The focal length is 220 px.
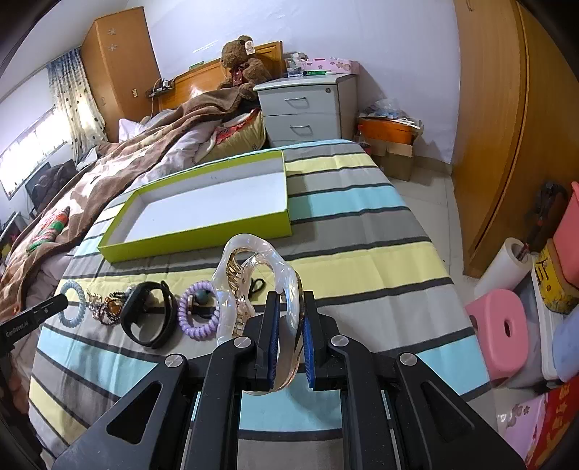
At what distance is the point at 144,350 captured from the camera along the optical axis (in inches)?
6.24

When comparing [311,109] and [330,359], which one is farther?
[311,109]

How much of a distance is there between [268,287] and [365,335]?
9.1cm

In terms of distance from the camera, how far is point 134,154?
3.242 ft

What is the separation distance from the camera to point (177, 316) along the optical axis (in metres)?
0.179

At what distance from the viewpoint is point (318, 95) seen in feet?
2.581

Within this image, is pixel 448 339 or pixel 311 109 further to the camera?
pixel 311 109

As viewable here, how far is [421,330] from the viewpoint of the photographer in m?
0.138

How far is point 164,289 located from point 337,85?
937 millimetres

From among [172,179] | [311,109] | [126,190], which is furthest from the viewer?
[311,109]

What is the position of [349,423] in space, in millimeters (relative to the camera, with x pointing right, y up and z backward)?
(16, -48, -43)

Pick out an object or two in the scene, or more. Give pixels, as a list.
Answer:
- pink stool (503, 329)
- wooden wardrobe (507, 144)

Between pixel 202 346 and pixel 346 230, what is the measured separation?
0.175 metres

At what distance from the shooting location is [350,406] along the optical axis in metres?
0.047

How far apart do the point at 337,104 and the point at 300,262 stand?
865 mm

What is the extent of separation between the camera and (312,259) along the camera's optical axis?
20.6 cm

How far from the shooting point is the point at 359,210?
242 millimetres

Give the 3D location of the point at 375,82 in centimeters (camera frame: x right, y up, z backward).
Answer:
(50.4, 91.7, -96.0)
